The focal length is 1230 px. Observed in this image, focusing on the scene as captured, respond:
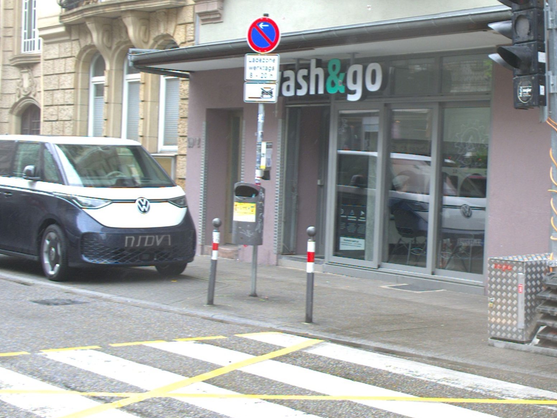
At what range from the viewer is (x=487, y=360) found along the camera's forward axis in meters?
10.3

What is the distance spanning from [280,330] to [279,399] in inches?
134

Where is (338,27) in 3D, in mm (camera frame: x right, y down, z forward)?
(845, -2553, 17353)

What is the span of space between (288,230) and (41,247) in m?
3.74

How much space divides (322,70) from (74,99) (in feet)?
30.7

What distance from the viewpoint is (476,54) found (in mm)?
14966

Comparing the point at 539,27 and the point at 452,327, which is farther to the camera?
the point at 452,327

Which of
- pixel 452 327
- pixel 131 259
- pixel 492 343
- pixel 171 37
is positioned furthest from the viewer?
pixel 171 37

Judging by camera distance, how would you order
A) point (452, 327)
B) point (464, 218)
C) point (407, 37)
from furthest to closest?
point (464, 218) → point (407, 37) → point (452, 327)

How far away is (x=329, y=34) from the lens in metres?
17.5

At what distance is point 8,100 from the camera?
2744 centimetres

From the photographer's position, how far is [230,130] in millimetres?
20076

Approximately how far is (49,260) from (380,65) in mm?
5039

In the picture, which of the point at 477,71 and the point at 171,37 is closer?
the point at 477,71

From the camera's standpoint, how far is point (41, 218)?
16.4 meters

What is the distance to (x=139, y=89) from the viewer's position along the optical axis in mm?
23244

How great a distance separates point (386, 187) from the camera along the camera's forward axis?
16.2 m

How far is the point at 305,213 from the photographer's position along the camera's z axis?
18.3 m

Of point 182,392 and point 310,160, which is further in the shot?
point 310,160

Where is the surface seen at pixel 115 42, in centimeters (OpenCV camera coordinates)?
(-303, -307, 2293)

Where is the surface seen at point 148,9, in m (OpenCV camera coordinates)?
(-2.25, -3.43, 21.33)

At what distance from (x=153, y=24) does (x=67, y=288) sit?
783cm

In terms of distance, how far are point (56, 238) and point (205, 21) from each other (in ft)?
19.8
